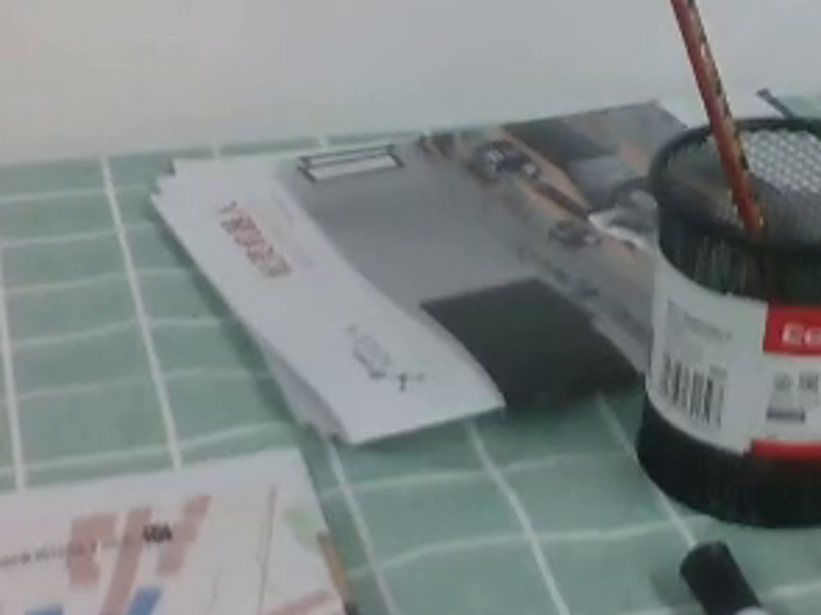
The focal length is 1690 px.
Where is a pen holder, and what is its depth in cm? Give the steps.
Pixel: (783, 335)
Edge pixels: (788, 523), (809, 120)
Apparent span = sqrt((809 - 788)**2 + (523 - 120)**2) = 404 px
Real span ~ 13.1 cm
Distance = focal length * real span / apparent span = 1690 * 13.1 / 404 = 54.8 cm
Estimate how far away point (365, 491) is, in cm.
55.0
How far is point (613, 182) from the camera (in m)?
0.76
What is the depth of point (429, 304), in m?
0.64
